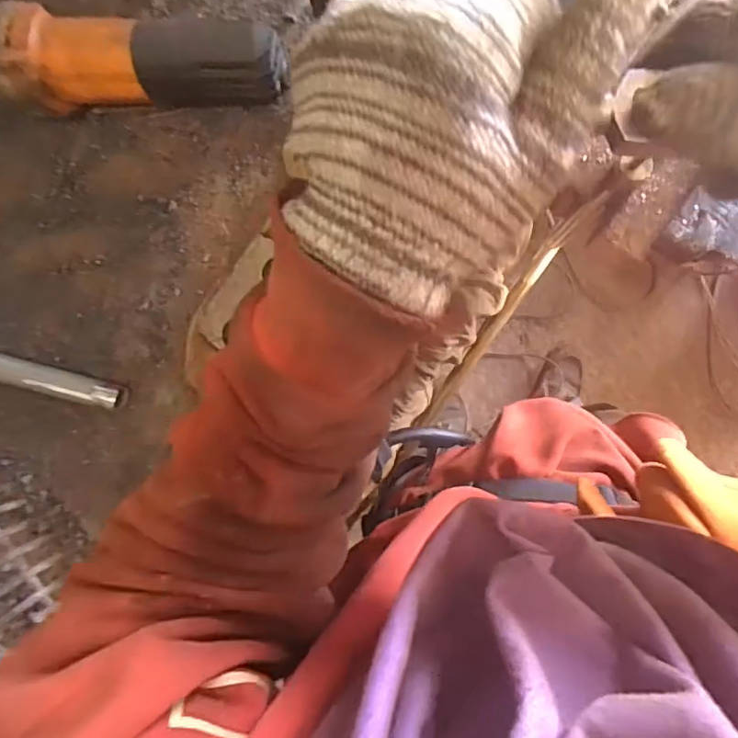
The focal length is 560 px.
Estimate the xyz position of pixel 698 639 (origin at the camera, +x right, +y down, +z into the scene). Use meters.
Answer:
(0.113, 0.092, 0.186)

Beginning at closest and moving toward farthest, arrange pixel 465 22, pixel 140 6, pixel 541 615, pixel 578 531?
pixel 465 22 → pixel 541 615 → pixel 578 531 → pixel 140 6

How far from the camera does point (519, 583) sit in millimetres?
217

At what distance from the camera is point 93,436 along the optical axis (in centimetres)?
54.5

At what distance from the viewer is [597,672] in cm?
20.1

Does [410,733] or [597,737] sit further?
[410,733]

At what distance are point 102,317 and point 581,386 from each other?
974 mm

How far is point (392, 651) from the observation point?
7.91 inches

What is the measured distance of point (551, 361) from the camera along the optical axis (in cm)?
124.0

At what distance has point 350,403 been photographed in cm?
23.3

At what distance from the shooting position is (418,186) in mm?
178

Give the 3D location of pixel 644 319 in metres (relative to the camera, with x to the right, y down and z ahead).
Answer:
(0.645, -0.116, 1.217)

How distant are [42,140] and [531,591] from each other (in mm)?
535

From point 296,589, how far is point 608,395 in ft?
3.670

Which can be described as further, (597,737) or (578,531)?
(578,531)

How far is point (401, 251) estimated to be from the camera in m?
0.190

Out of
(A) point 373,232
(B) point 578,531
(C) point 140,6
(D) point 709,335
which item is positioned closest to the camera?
(A) point 373,232

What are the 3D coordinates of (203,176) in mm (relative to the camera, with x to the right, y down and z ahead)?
(-142, -171, 502)

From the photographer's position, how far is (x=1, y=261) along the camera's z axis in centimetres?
52.5

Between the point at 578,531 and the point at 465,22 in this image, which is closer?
the point at 465,22

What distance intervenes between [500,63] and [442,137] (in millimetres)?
28

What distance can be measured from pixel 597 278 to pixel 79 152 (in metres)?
1.058

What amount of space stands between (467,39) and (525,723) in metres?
0.192
